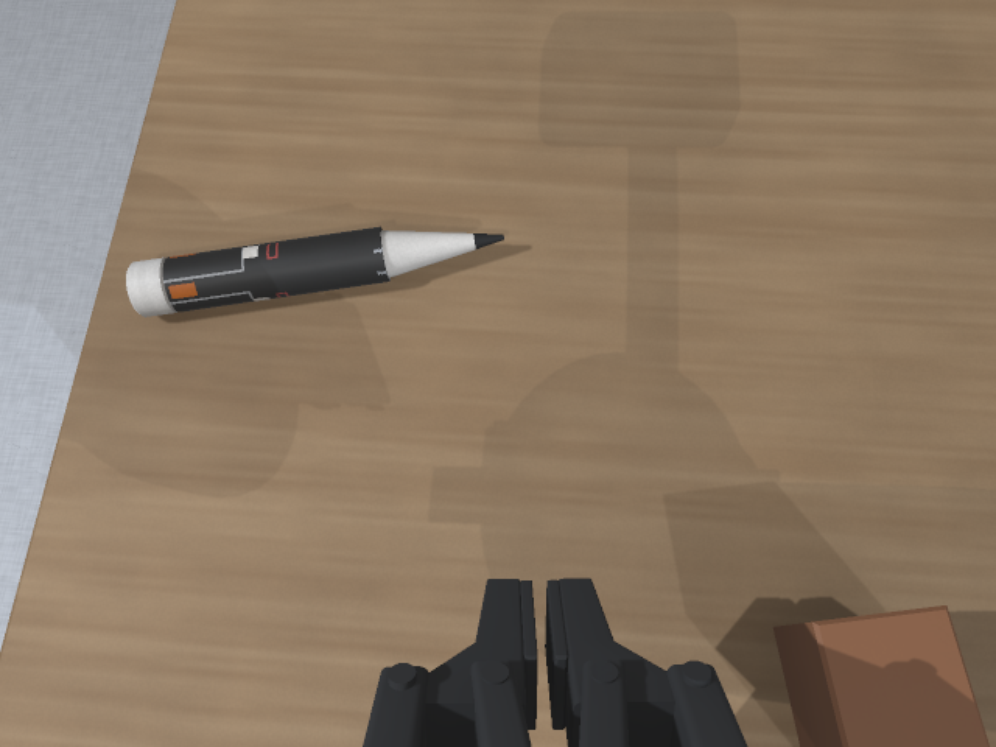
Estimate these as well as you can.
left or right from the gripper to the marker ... Left
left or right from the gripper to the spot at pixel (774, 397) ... Right
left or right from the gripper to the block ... Right
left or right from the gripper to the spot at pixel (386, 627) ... Left
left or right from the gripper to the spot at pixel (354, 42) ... Left
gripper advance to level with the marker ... 11.0 centimeters
